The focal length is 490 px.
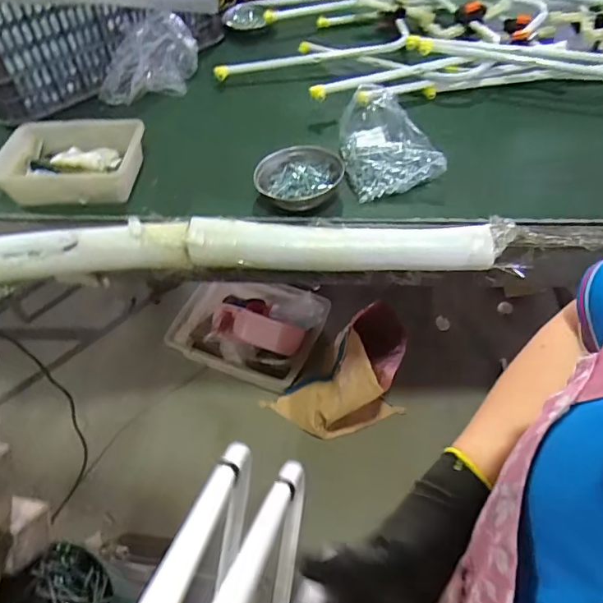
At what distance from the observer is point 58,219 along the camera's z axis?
0.841m

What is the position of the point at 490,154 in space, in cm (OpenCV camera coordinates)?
(38.3, -29.5, 96.1)

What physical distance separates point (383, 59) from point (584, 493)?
3.834 ft

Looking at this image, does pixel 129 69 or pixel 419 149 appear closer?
pixel 419 149

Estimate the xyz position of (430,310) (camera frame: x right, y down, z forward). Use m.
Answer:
(0.484, 0.033, 1.797)

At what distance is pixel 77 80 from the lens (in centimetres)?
108.8

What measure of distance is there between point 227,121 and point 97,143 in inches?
13.84

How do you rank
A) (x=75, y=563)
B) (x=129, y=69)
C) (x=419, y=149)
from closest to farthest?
1. (x=75, y=563)
2. (x=419, y=149)
3. (x=129, y=69)

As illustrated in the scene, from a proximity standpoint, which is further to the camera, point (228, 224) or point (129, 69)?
point (129, 69)

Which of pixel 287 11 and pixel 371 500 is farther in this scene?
pixel 371 500

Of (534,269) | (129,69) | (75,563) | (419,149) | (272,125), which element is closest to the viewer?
(75,563)

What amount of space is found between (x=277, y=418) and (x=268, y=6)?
1.167 meters

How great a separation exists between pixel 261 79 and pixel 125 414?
3.740 ft

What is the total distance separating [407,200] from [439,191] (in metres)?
0.081

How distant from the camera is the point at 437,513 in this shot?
32.6 centimetres

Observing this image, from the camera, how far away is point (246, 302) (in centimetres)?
180.1

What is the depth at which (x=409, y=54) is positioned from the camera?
1.149 metres

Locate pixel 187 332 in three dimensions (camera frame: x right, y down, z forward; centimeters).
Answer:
(-40.0, 11.0, 175.4)

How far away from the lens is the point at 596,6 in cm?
126.8

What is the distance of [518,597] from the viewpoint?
0.196 meters

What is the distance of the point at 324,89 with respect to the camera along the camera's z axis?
3.215 ft

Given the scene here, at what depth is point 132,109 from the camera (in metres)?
1.102

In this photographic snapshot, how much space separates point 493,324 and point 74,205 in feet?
4.824
